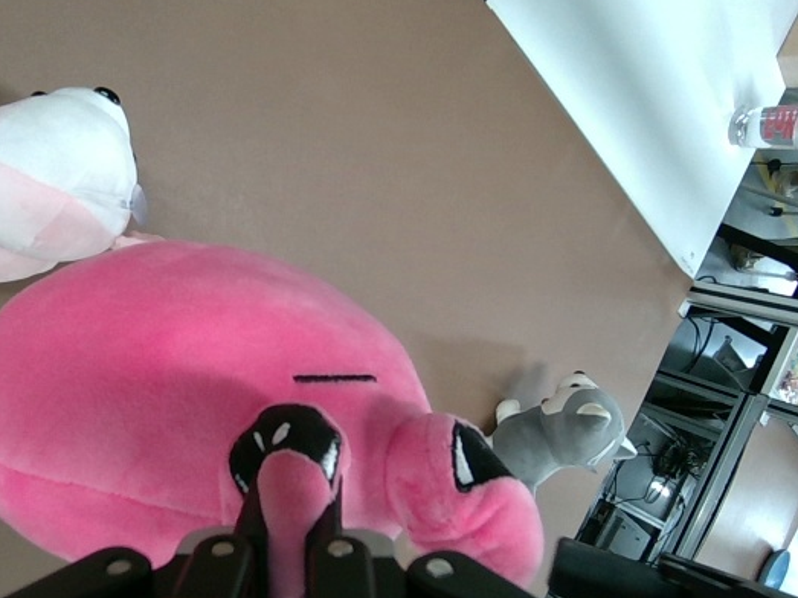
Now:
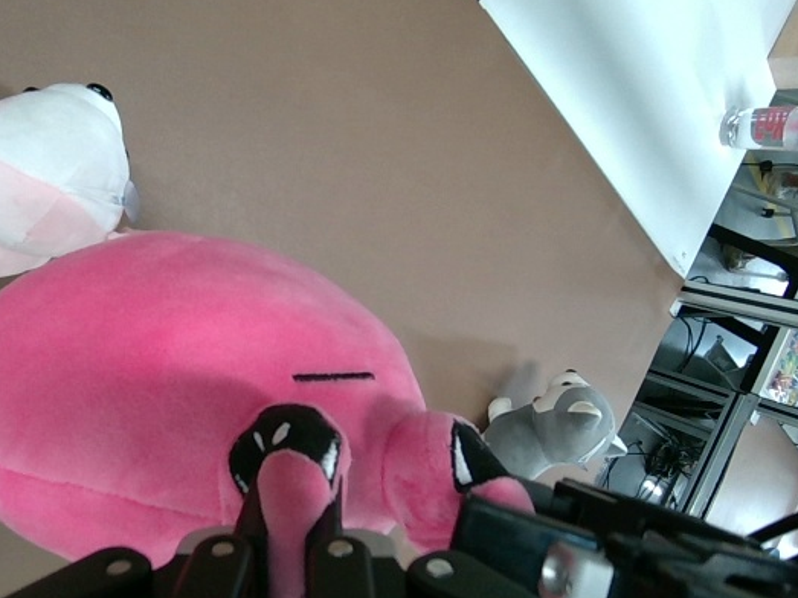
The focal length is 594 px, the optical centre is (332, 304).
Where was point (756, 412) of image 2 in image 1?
[765, 413]
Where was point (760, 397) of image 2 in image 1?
[770, 398]
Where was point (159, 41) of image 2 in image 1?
[166, 44]
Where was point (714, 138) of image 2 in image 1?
[723, 137]
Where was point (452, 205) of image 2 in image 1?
[459, 206]
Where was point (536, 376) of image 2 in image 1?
[544, 377]
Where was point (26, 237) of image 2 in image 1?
[34, 241]
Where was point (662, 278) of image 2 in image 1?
[671, 278]
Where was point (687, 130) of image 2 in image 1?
[695, 129]
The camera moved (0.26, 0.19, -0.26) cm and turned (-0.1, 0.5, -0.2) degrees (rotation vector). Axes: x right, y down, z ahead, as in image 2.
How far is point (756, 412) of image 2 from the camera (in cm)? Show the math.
In image 1: (765, 413)
Lens distortion: small
Without the rotation = (765, 413) rotated by (0.1, -0.5, 0.2) degrees = (757, 413)
Shift in x = 757 - 756 = 1 px, too small to triangulate
Depth ≈ 153.6 cm
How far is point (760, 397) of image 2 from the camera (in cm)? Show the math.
In image 1: (770, 398)
Lens distortion: small
Without the rotation = (770, 398) rotated by (0.1, -0.5, 0.2) degrees = (762, 398)
Shift in x = 762 - 760 = 2 px, too small to triangulate
Depth ≈ 149.9 cm
